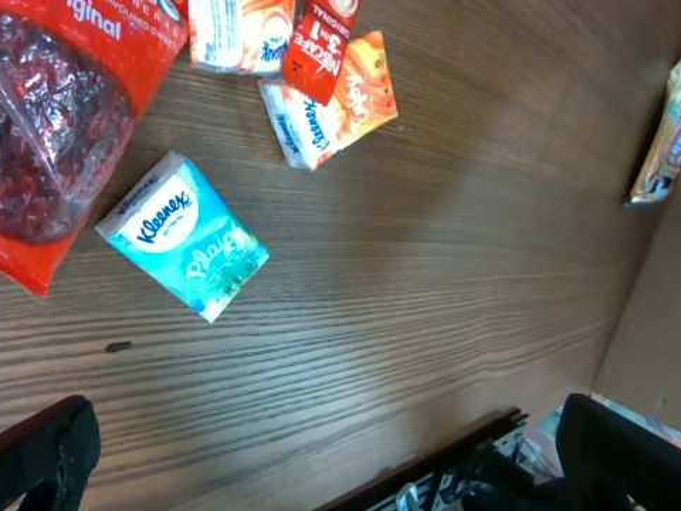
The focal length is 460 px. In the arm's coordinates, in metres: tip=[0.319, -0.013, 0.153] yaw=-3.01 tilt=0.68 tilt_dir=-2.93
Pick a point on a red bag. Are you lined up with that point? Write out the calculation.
Red bag: at (17, 80)
Spot straight below the gripper: (117, 230)
Gap right in the picture ≈ -0.027 m
Gap up in the picture ≈ 0.062 m
Picture right, in the arm's axes = (cos(yaw), sin(yaw)) = (cos(-3.01), sin(-3.01)) = (-0.991, -0.131)
Picture up, in the arm's axes = (-sin(yaw), cos(yaw)) = (0.131, -0.991)
Move = gap right · picture right + gap up · picture up = -0.027 · (-0.991, -0.131) + 0.062 · (0.131, -0.991) = (0.035, -0.058) m
New position = tip + move = (0.319, -0.013) + (0.035, -0.058) = (0.354, -0.071) m
Length of the move = √(0.035² + (-0.058)²) = 0.068 m
Lined up (within 0.02 m)? 0.068 ≥ 0.02, so no
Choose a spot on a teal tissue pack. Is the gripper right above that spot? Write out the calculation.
Teal tissue pack: at (172, 226)
Spot straight below the gripper: (117, 230)
Gap right in the picture ≈ 0.023 m
Gap up in the picture ≈ -0.002 m
Picture right, in the arm's axes = (cos(yaw), sin(yaw)) = (cos(-3.01), sin(-3.01)) = (-0.991, -0.131)
Picture up, in the arm's axes = (-sin(yaw), cos(yaw)) = (0.131, -0.991)
Move = gap right · picture right + gap up · picture up = 0.023 · (-0.991, -0.131) + (-0.002) · (0.131, -0.991) = (-0.023, -0.001) m
New position = tip + move = (0.319, -0.013) + (-0.023, -0.001) = (0.296, -0.014) m
Length of the move = √((-0.023)² + (-0.001)²) = 0.023 m
Lined up (within 0.02 m)? 0.023 ≥ 0.02, so no
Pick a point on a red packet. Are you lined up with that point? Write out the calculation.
Red packet: at (314, 61)
Spot straight below the gripper: (117, 230)
Gap right in the picture ≈ 0.102 m
Gap up in the picture ≈ 0.067 m
Picture right, in the arm's axes = (cos(yaw), sin(yaw)) = (cos(-3.01), sin(-3.01)) = (-0.991, -0.131)
Picture up, in the arm's axes = (-sin(yaw), cos(yaw)) = (0.131, -0.991)
Move = gap right · picture right + gap up · picture up = 0.102 · (-0.991, -0.131) + 0.067 · (0.131, -0.991) = (-0.092, -0.080) m
New position = tip + move = (0.319, -0.013) + (-0.092, -0.080) = (0.227, -0.093) m
Length of the move = √((-0.092)² + (-0.080)²) = 0.122 m
Lined up (within 0.02 m)? 0.122 ≥ 0.02, so no
